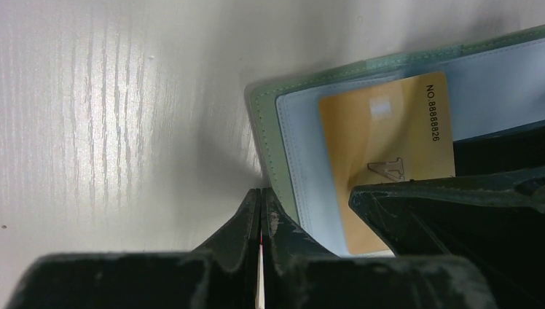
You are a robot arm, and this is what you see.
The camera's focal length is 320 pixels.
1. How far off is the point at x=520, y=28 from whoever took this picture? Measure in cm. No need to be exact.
roughly 17 centimetres
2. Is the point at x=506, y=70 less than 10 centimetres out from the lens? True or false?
false
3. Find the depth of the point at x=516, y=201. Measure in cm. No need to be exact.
roughly 8 centimetres
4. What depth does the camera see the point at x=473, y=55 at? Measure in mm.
roughly 155 millimetres
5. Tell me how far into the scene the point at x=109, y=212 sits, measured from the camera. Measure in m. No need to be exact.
roughly 0.14 metres
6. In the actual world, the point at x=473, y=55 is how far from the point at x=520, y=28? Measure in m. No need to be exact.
roughly 0.04 metres
